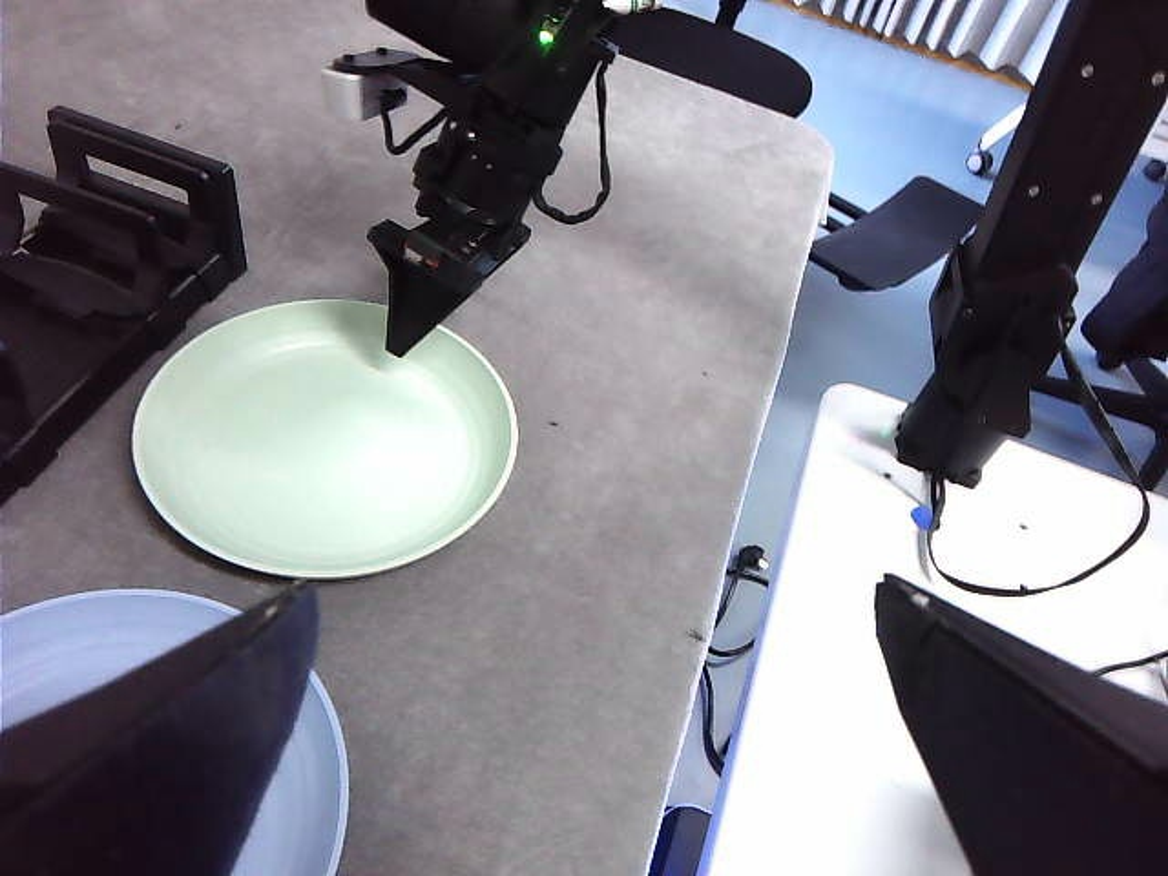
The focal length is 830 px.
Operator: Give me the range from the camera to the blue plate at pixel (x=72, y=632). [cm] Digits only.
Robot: 37.0
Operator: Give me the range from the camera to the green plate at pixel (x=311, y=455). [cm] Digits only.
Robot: 47.3
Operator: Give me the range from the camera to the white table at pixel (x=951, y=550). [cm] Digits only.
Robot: 51.9
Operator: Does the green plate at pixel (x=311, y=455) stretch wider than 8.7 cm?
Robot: Yes.
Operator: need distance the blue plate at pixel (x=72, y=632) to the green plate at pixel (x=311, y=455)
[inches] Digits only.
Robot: 5.8
